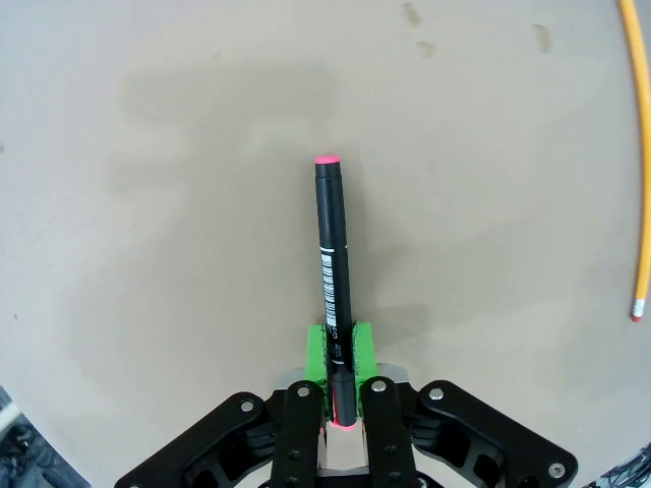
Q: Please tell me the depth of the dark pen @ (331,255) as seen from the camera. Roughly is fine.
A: 14 centimetres.
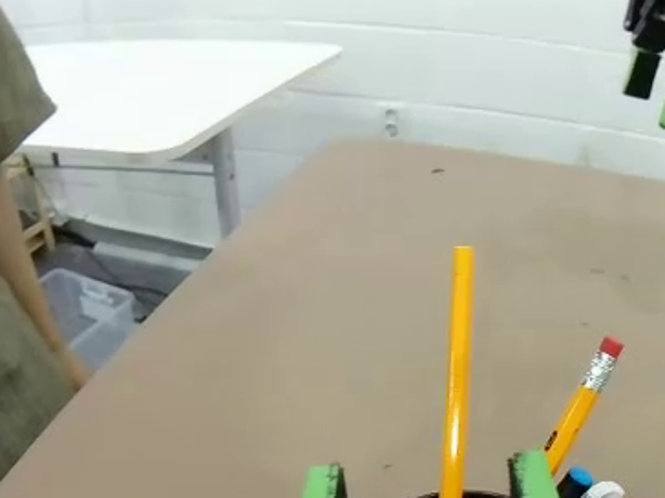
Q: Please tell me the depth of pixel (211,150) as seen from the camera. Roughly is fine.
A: 101 centimetres.
